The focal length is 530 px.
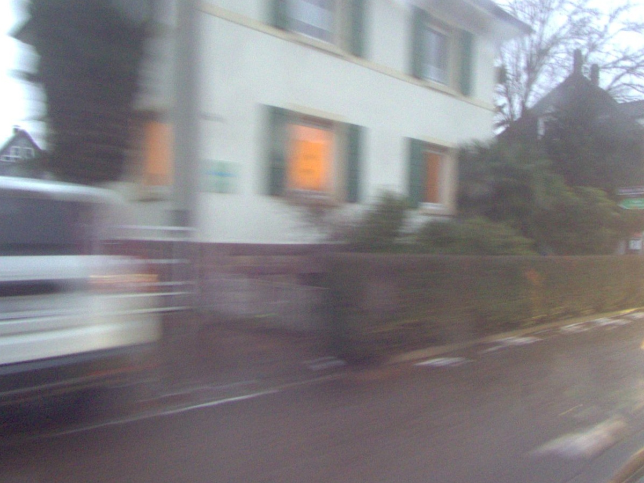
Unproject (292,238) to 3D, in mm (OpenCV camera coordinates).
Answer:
(-548, -59, 9777)

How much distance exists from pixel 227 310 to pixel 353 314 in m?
3.53

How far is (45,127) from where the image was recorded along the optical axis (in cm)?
755

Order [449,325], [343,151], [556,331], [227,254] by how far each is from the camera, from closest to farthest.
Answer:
[449,325] → [556,331] → [227,254] → [343,151]

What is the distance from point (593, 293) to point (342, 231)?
4.62 meters

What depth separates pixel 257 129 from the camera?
367 inches

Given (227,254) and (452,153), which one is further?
(452,153)

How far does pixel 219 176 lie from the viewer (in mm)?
8808

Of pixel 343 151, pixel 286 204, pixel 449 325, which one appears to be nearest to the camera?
pixel 449 325

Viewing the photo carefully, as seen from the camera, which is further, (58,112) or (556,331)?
(556,331)

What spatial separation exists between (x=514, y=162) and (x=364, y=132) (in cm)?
411

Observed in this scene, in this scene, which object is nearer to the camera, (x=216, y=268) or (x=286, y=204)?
(x=216, y=268)

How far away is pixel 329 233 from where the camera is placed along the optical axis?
910 cm

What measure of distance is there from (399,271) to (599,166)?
1483cm

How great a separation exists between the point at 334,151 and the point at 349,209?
1.17 metres

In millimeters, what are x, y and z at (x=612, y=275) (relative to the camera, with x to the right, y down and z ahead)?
(5367, 608, 9965)

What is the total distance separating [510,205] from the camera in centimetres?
1269

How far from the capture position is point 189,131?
344 inches

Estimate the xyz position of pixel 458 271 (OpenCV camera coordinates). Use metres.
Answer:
(1.66, 0.35, 6.52)

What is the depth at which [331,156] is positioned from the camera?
10.8 metres

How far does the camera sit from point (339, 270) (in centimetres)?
557

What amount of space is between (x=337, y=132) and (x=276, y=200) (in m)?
2.67

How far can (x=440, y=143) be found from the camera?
1305cm
